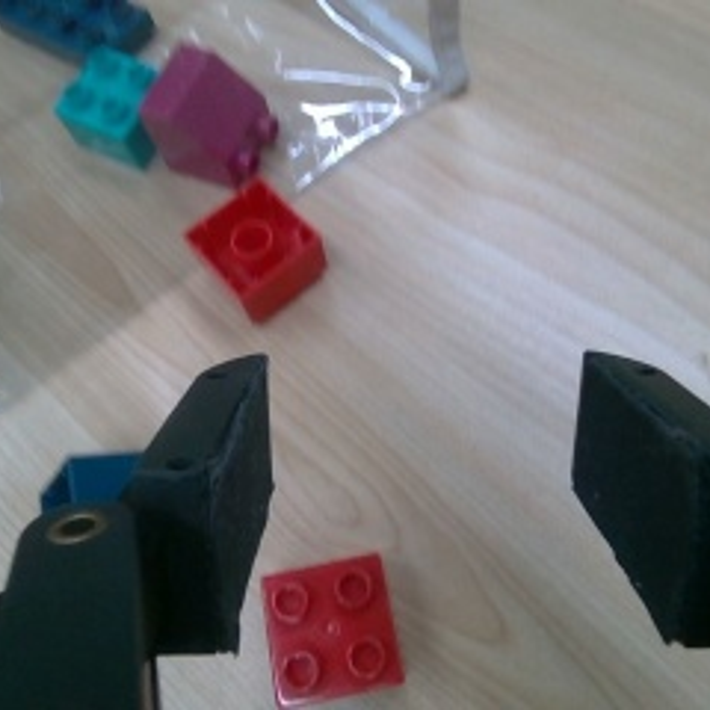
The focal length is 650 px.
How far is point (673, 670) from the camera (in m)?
0.166
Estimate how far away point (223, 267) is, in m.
0.203
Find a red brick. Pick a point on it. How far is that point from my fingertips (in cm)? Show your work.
Where the fingertips would meet: at (419, 392), depth ~ 11.2 cm
Red brick: at (335, 625), depth ~ 15.8 cm
Ahead = object depth - fingertip depth = 15.8 - 11.2 = 4.6 cm
Right of the fingertips ~ -1.7 cm
Down from the fingertips ~ 6.0 cm
Distance = sqrt(ahead**2 + right**2 + down**2) = sqrt(4.6**2 + (-1.7)**2 + 6.0**2) = 7.7 cm
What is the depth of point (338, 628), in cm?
15.8
